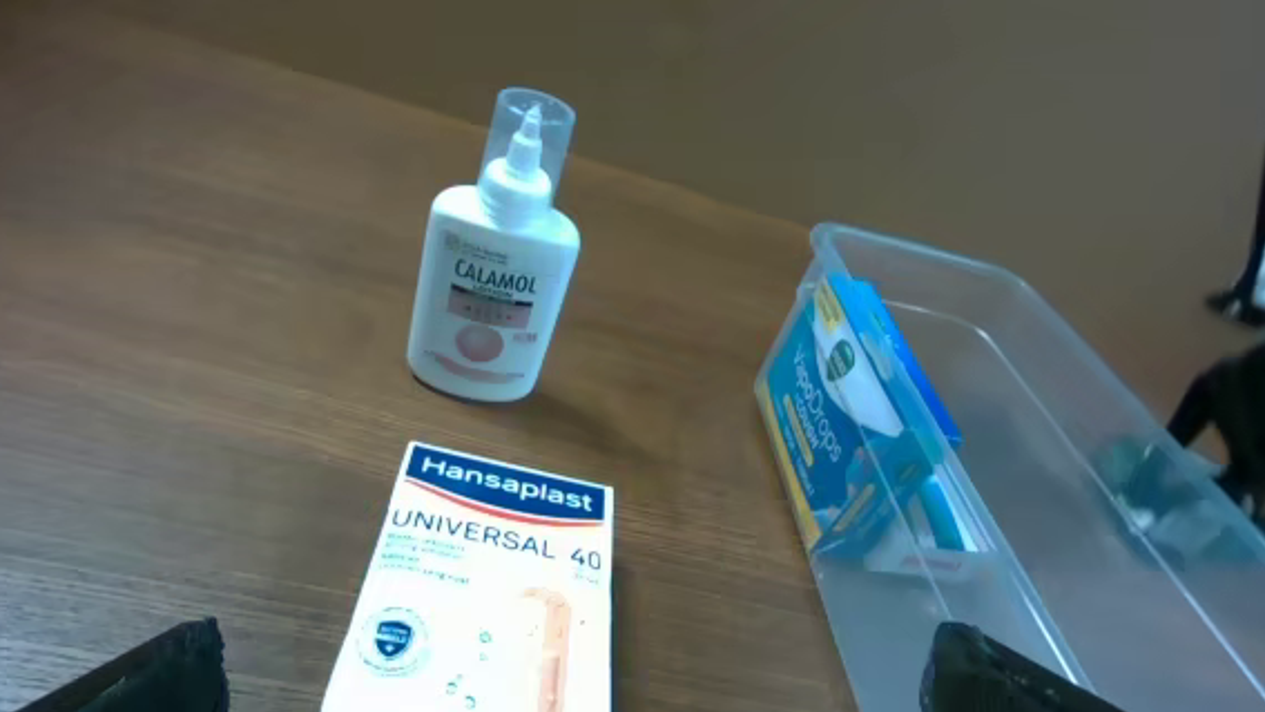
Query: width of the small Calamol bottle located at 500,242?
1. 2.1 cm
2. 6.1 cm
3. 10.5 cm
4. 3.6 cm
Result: 2
